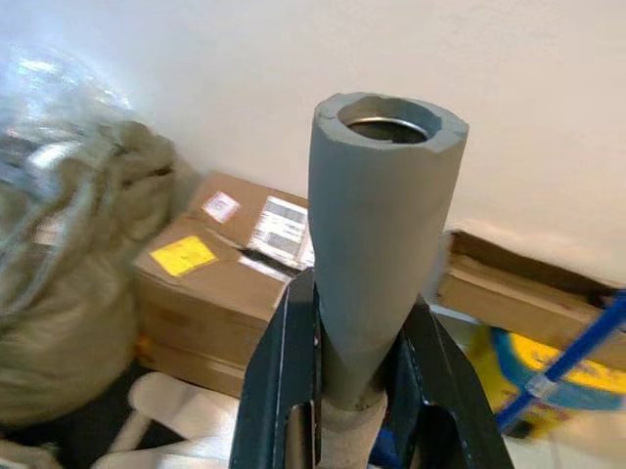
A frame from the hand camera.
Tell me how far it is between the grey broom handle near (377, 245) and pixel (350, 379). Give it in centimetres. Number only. 3.3
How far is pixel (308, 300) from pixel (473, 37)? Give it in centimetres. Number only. 65.5
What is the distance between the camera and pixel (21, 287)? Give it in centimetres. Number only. 53.1
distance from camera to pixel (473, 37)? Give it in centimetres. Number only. 60.2
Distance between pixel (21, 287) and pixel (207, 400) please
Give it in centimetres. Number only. 42.7
